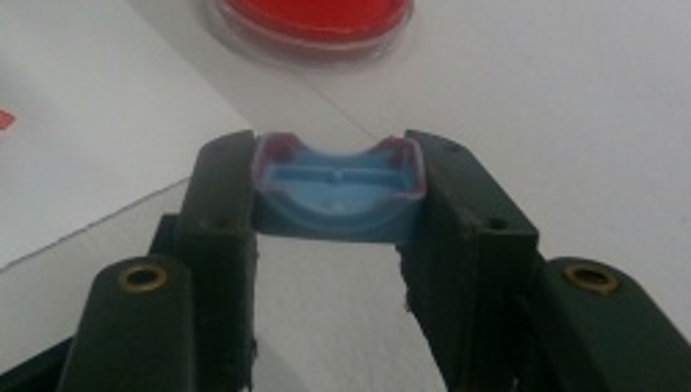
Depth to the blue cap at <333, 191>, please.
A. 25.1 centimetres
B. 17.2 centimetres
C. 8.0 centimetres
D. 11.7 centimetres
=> C.
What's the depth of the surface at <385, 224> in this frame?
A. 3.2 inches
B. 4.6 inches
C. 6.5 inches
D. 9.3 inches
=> A.
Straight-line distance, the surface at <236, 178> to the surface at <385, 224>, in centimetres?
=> 2.1 centimetres
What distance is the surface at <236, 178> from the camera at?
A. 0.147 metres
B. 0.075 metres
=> B.
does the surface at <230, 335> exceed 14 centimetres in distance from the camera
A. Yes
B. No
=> B.
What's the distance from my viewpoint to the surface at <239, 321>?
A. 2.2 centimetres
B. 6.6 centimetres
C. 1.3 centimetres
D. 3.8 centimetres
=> B.
